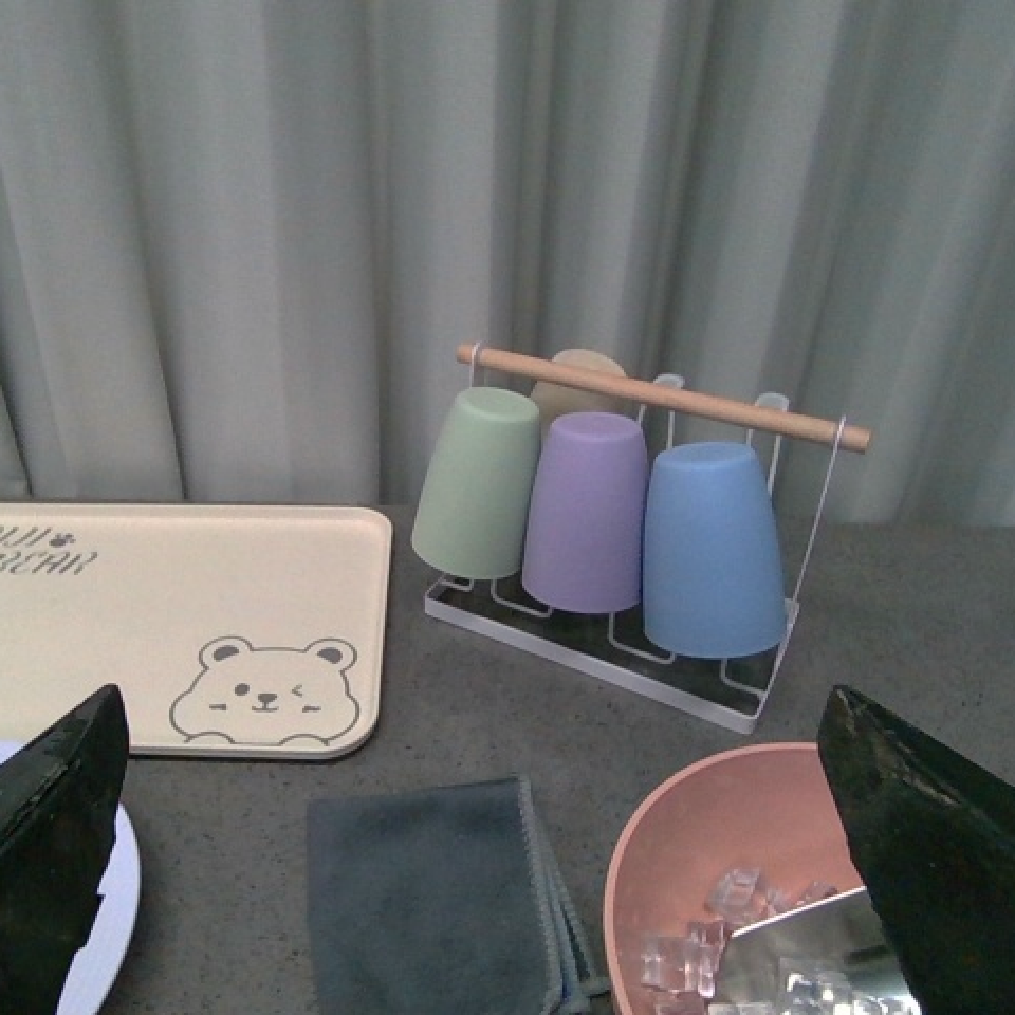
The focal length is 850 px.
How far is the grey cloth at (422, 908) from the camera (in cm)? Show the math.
Physical size ≈ 12.1 cm
Endpoints: (308, 921), (565, 892)
Size in the image = √((565 - 308)² + (921 - 892)²) = 259 px
Depth = focal length × physical size / size in the image = 850 × 12.1 / 259 = 39.7 cm
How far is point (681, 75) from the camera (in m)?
0.584
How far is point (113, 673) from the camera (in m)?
0.552
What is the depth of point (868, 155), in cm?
61.6
